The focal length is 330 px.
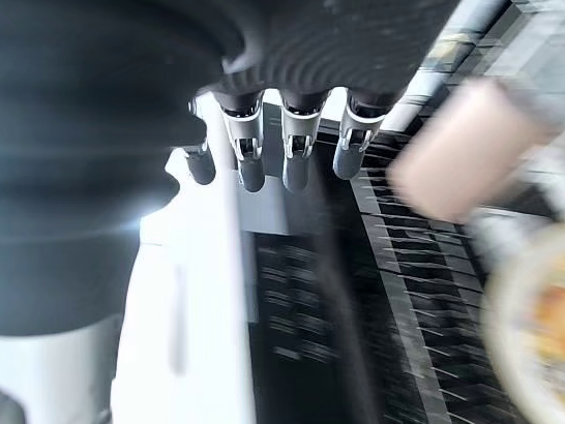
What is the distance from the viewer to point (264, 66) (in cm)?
7.4

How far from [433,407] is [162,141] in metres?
0.38

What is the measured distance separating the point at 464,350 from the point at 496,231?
0.712 ft

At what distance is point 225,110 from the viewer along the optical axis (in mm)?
128

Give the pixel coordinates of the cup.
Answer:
(468,151)

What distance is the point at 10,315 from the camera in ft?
0.22

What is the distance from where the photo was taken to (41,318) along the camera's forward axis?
0.07 m

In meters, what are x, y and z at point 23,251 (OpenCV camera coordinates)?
(-0.051, 0.008, 0.061)

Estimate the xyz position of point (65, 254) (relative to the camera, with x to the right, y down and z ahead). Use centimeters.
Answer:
(-4.5, 0.9, 6.6)

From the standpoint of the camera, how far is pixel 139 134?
53 millimetres

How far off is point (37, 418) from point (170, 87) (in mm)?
93

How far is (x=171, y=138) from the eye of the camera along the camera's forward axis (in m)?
0.06

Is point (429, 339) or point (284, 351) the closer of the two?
point (284, 351)

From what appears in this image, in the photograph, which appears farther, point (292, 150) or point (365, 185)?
point (365, 185)

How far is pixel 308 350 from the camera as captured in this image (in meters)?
0.32

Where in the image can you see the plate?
(554, 330)

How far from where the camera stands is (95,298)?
7.5cm

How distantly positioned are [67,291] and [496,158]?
1.000ft

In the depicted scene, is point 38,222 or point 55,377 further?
point 55,377
